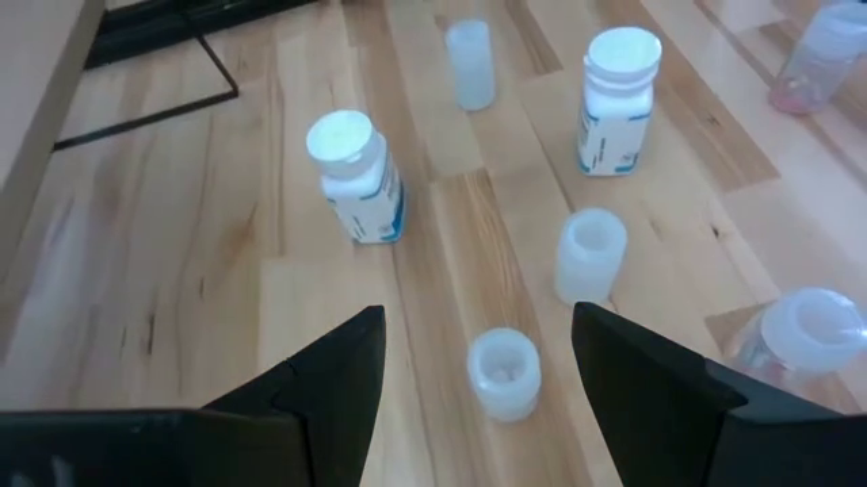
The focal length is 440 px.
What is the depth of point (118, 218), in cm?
36.4
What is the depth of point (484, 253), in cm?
28.7
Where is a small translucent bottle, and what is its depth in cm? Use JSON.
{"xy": [591, 249], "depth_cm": 21.2}
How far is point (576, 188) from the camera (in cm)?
30.0
